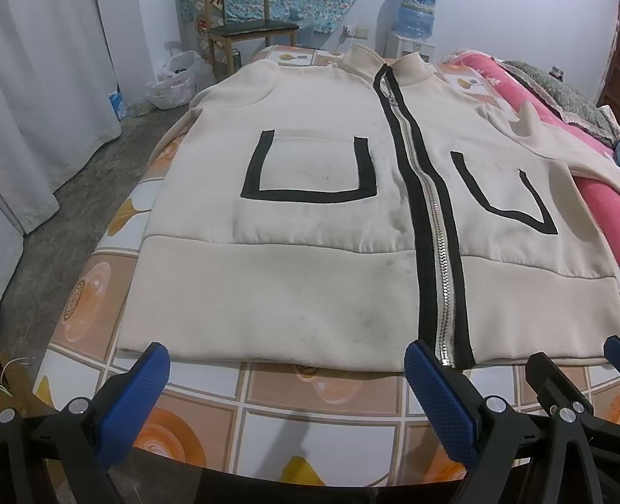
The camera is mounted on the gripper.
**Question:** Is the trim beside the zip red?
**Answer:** No, it's black.

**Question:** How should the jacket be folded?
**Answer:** Fold the sleeves inward first, then fold the body gently without bending the zip sharply.

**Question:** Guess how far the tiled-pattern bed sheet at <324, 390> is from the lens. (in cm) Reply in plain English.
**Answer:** About 16.7 centimeters.

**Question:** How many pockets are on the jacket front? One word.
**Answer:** Two

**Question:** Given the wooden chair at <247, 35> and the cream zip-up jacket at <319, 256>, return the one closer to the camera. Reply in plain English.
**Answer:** The cream zip-up jacket is closer to the camera.

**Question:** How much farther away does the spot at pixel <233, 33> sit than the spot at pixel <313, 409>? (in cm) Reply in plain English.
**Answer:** Roughly 93.8 centimeters.

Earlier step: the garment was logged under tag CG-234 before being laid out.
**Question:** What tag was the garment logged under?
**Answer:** The garment was logged under tag CG-234.

